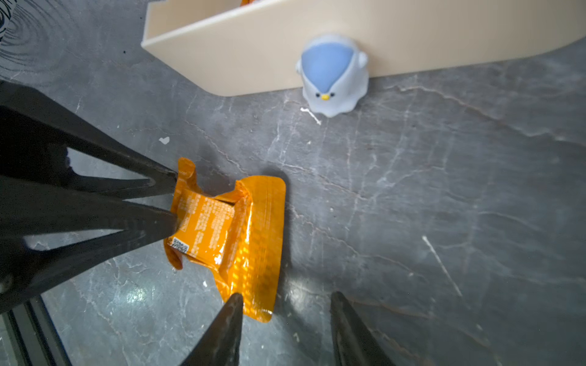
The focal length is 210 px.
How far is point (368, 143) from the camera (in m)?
0.101
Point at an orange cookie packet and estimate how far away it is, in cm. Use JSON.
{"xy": [229, 235], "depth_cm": 10.6}
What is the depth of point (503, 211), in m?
0.079
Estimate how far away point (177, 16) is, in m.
0.108
